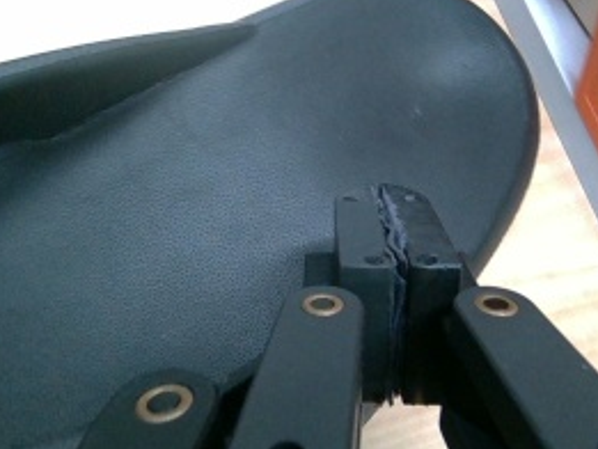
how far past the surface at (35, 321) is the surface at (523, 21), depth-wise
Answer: 6.2 cm
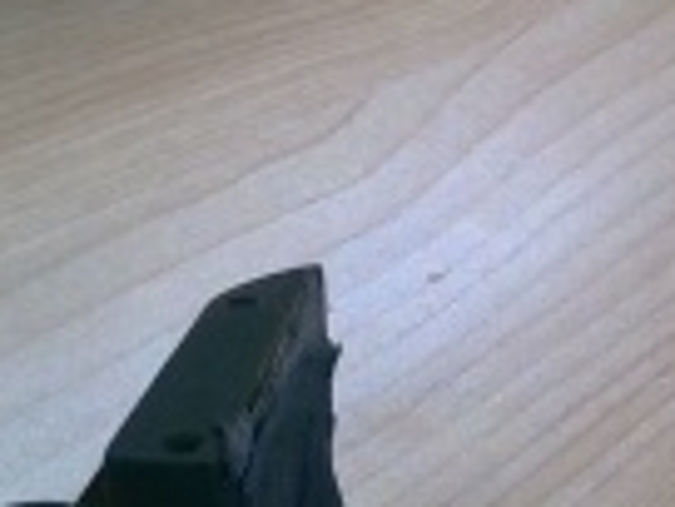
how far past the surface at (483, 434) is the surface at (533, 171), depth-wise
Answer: 2.6 cm
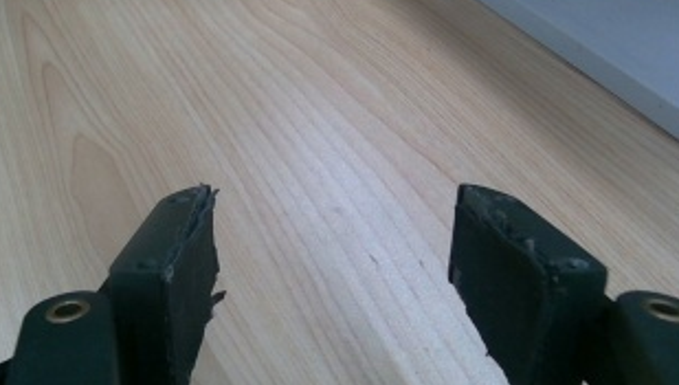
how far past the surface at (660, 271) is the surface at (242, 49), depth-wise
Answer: 6.3 cm
